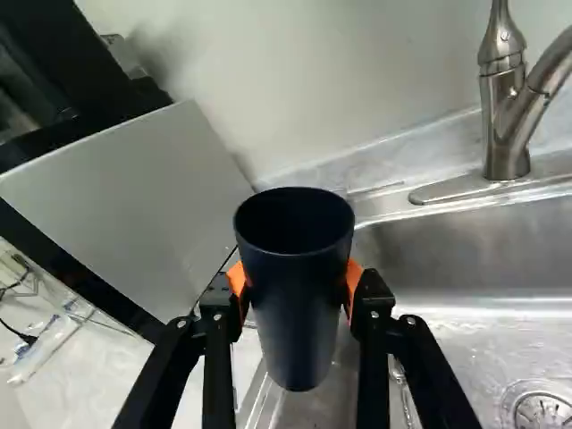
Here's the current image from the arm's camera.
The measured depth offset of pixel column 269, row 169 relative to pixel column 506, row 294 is 0.221 metres.
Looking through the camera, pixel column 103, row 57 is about 0.344 metres away.
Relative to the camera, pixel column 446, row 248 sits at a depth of 0.360 metres.
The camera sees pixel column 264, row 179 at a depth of 0.581 metres.
